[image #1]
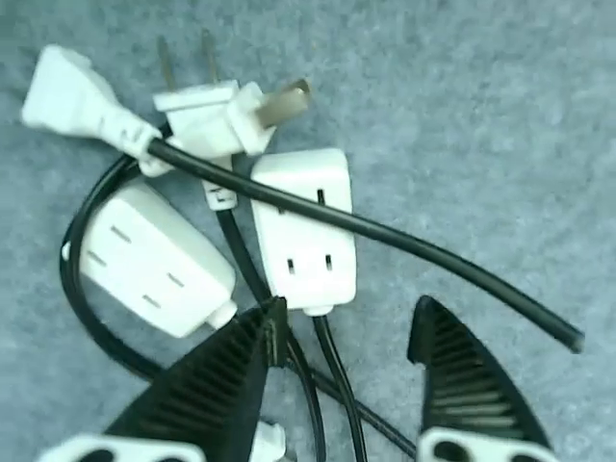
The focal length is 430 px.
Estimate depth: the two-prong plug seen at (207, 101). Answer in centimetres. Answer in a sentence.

I'd say 12.3 cm.

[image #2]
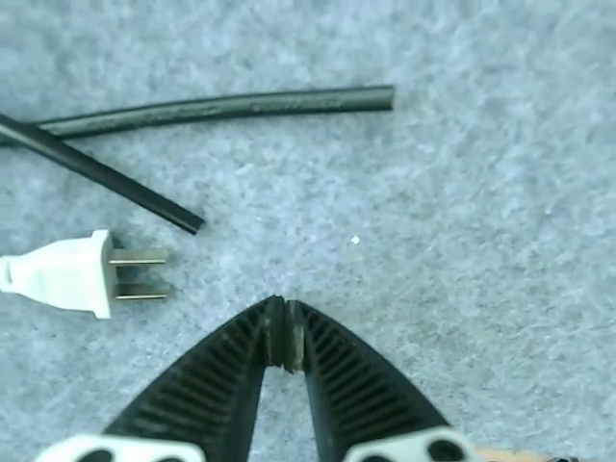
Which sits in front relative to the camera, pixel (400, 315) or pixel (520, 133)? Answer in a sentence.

The closer one is pixel (520, 133).

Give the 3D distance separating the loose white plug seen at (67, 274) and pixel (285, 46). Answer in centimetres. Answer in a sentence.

I get 8.0 cm.

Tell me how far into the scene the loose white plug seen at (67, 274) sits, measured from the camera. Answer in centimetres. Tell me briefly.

Maybe 11.3 cm.

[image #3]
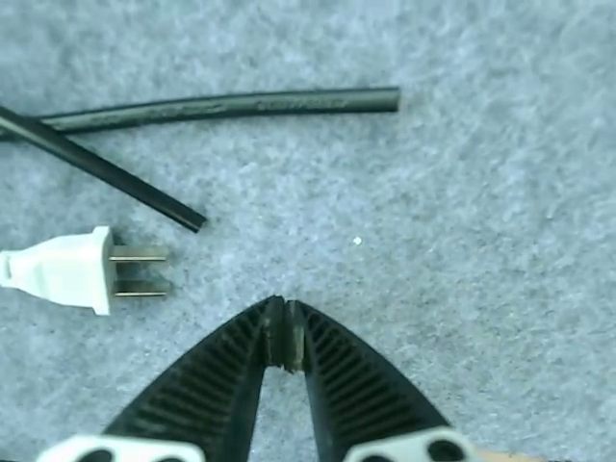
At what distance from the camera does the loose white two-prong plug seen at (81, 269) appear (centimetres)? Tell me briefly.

Around 11.2 cm.

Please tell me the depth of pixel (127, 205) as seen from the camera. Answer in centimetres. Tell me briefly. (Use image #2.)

Estimated at 11.7 cm.

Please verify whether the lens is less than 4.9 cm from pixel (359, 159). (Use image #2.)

No.

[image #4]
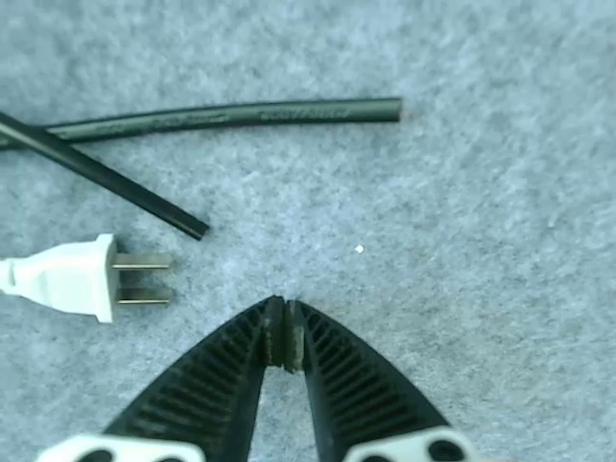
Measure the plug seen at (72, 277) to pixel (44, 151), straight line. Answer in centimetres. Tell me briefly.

Estimated: 3.2 cm.

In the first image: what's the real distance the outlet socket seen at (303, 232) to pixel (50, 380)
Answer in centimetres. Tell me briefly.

13.2 cm or so.

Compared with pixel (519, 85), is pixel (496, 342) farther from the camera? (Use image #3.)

Yes.

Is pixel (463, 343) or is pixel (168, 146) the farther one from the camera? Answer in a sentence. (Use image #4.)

It's pixel (463, 343).

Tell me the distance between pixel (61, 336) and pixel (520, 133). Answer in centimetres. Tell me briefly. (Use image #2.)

About 14.7 cm.

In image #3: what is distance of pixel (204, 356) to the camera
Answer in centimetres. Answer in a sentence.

It's roughly 9.8 cm from the lens.

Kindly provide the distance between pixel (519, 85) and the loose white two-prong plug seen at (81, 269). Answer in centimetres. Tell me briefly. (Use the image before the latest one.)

About 11.6 cm.

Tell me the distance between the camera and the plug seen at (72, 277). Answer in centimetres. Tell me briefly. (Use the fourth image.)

Close to 11.3 cm.

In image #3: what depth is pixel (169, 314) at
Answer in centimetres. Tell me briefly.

About 13.5 cm from the camera.

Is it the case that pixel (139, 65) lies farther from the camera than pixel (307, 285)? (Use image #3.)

No.

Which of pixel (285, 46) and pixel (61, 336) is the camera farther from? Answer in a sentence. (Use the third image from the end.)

I think pixel (61, 336).

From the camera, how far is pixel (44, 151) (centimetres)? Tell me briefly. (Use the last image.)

Close to 10.3 cm.

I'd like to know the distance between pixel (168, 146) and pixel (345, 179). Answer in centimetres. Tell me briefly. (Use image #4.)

Approximately 4.5 cm.

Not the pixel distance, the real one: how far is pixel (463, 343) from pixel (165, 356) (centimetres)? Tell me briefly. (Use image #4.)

Looks like 9.6 cm.

